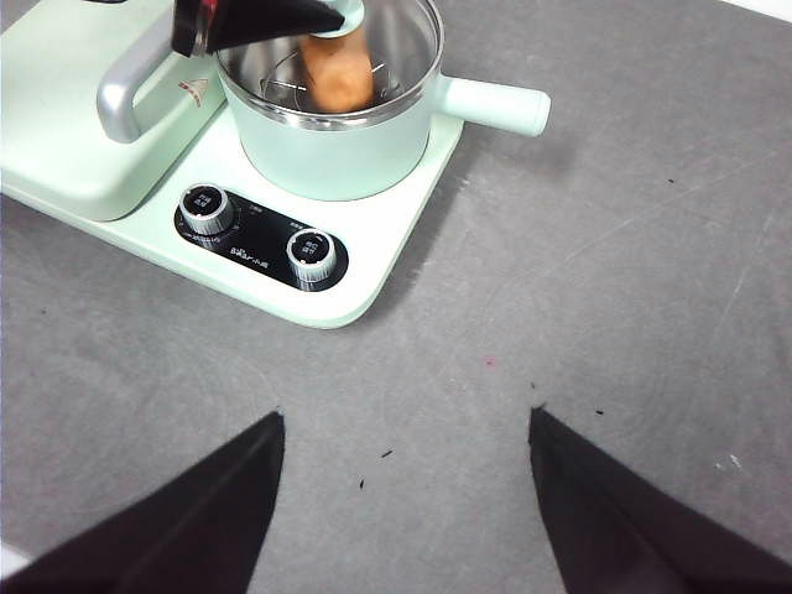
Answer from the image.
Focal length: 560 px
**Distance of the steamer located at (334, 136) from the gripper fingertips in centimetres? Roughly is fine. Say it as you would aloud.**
Twenty-eight centimetres

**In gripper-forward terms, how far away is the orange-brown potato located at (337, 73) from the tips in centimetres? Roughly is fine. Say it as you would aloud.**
Thirty-one centimetres

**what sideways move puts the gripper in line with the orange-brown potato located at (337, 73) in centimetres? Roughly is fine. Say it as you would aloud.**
Left five centimetres

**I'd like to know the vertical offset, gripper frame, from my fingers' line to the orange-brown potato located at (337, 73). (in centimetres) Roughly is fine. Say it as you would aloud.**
Up seven centimetres

